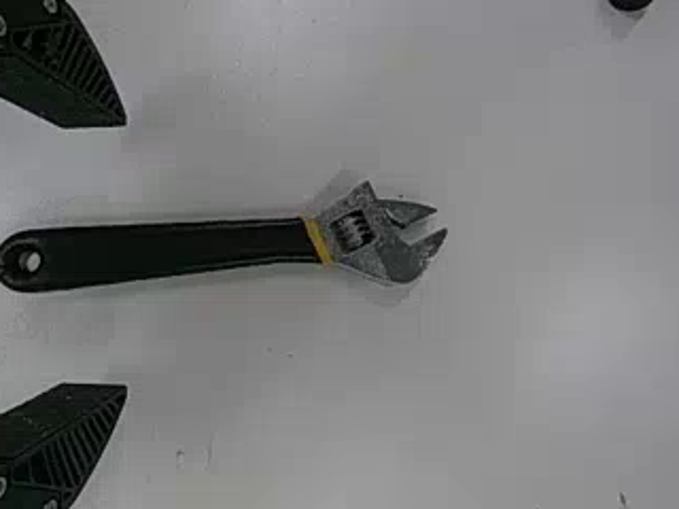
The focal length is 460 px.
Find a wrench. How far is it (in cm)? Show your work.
Pixel: (62, 259)
Endpoints: (4, 242), (445, 231)
Size in the image = sqrt((445 - 4)**2 + (242 - 231)**2) = 441 px
Physical size ~ 19.0 cm
Distance from the camera = focal length * physical size / size in the image = 460 * 19.0 / 441 = 19.8 cm
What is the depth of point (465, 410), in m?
0.221
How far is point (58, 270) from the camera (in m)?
0.184
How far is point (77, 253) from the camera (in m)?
0.186
